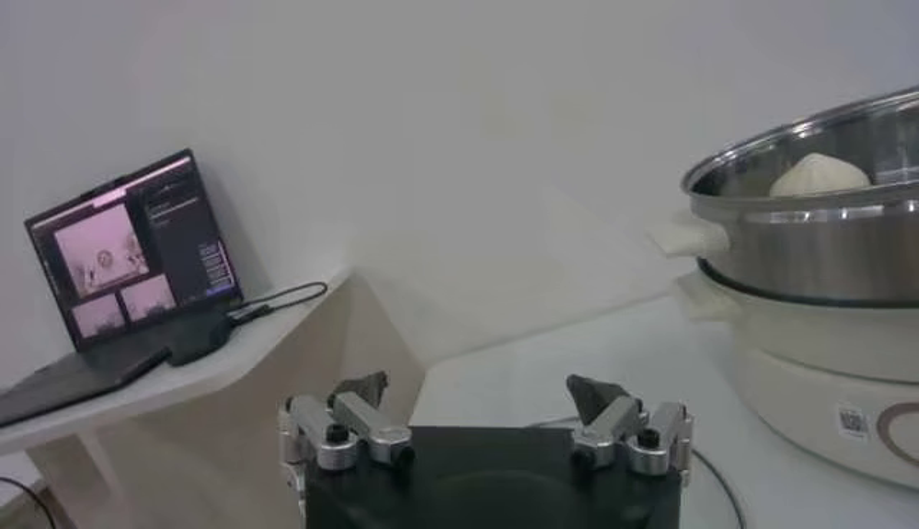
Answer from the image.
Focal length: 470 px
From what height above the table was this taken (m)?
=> 0.331
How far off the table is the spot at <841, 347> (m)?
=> 0.114
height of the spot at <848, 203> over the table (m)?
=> 0.213
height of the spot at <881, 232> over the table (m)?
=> 0.195
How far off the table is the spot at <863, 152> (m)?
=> 0.172
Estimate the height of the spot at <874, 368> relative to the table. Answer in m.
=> 0.100
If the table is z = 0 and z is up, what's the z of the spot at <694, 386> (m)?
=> 0.000
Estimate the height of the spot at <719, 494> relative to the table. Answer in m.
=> 0.000
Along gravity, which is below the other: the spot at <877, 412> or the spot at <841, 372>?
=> spot at <877, 412>
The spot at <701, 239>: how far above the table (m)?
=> 0.189
